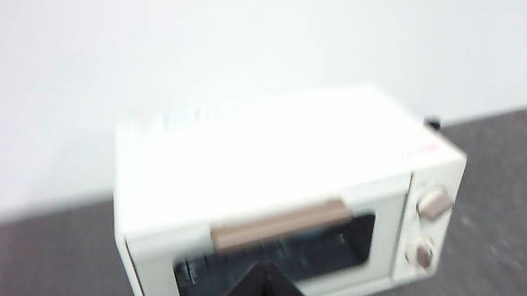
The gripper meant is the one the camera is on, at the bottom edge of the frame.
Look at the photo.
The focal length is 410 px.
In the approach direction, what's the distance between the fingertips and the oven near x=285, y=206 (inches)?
roughly 10.2 inches
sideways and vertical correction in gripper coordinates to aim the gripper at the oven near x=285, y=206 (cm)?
1.9 centimetres to the right and 7.9 centimetres down
